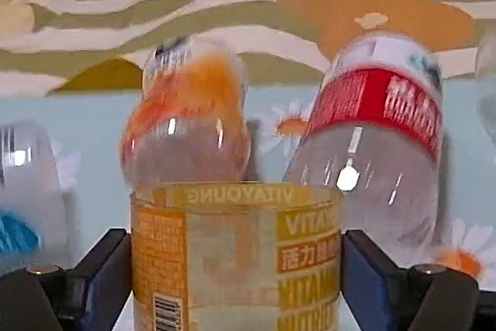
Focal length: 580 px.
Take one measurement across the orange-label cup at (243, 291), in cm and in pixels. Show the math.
True size ≈ 4.5 cm
Endpoints: (133, 291), (338, 291)
Size in the image = 338 − 133 = 205 px
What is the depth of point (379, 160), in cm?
21.3
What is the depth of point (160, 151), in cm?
24.8
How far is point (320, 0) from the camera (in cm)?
87.0
